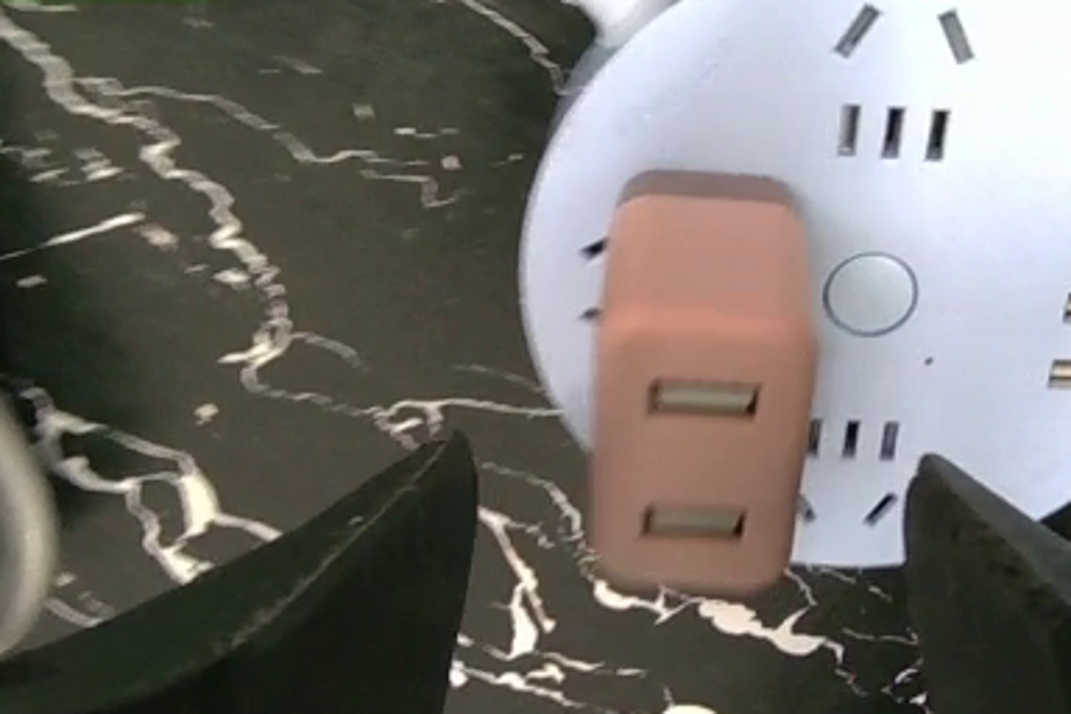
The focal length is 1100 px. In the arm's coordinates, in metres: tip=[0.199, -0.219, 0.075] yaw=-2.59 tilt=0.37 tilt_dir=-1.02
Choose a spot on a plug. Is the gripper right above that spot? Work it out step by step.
Plug: at (707, 316)
Where the gripper would land: (683, 461)
Gap right in the picture: about 0.002 m
Gap up in the picture: about 0.030 m
Picture right, in the arm's axes = (cos(yaw), sin(yaw)) = (cos(-2.59), sin(-2.59)) = (-0.852, -0.524)
Picture up, in the arm's axes = (-sin(yaw), cos(yaw)) = (0.524, -0.852)
Move = gap right * picture right + gap up * picture up = 0.002 * (-0.852, -0.524) + 0.030 * (0.524, -0.852) = (0.014, -0.027) m
Goal = tip + move = (0.199, -0.219) + (0.014, -0.027) = (0.213, -0.246) m
Distance to move = sqrt(0.014^2 + (-0.027)^2) = 0.030 m
Lined up (within 0.02 m)? 0.030 >= 0.02, so no
